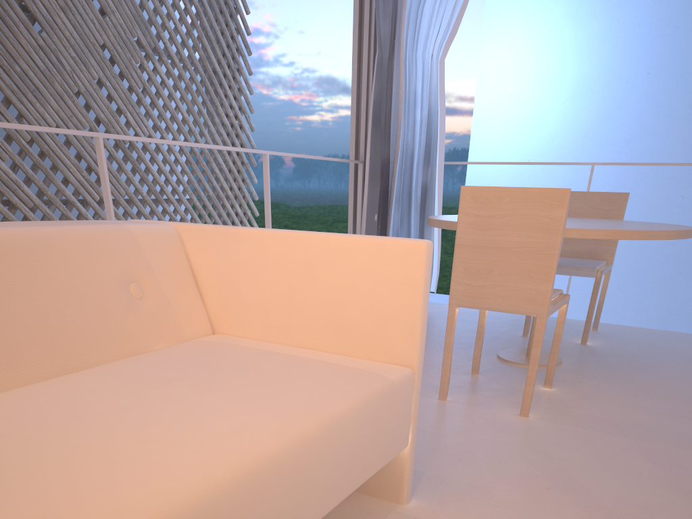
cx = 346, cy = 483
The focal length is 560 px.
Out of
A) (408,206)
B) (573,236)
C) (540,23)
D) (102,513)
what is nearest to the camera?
(102,513)

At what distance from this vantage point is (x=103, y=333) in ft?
2.23

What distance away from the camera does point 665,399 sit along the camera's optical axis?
124cm

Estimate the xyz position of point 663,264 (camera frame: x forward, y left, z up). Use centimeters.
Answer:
(684, -391, 269)

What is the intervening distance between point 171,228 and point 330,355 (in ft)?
0.98

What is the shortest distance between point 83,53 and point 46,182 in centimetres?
65

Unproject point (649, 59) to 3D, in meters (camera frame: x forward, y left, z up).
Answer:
(6.16, -3.37, 4.70)

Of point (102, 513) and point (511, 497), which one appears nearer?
point (102, 513)

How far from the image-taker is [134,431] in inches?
18.4

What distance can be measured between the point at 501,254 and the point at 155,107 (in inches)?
124

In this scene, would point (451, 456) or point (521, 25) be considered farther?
point (521, 25)

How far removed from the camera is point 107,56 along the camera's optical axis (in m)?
4.02

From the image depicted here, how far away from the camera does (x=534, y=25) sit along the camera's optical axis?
6.54 metres

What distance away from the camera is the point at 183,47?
11.1ft

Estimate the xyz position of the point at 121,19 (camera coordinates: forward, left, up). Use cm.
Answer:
(288, 116, 240)

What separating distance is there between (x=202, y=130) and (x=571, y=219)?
3.07m

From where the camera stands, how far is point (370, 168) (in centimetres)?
189

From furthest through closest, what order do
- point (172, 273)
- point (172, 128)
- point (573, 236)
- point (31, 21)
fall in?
point (172, 128), point (31, 21), point (573, 236), point (172, 273)

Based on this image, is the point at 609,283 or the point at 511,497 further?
the point at 609,283

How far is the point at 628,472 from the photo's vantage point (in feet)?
2.98

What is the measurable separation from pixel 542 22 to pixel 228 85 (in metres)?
4.85

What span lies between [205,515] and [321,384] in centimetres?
25

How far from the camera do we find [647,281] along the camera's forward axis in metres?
6.99
